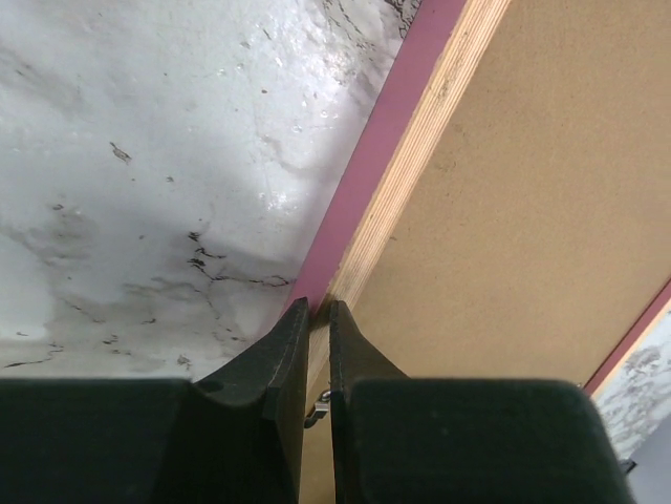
The camera is separated from the surface at [520, 128] by 17 cm.
The estimated depth of the surface at [207, 258] from the camera is 14 cm.
Looking through the camera, the surface at [609, 287] is about 28 cm away.
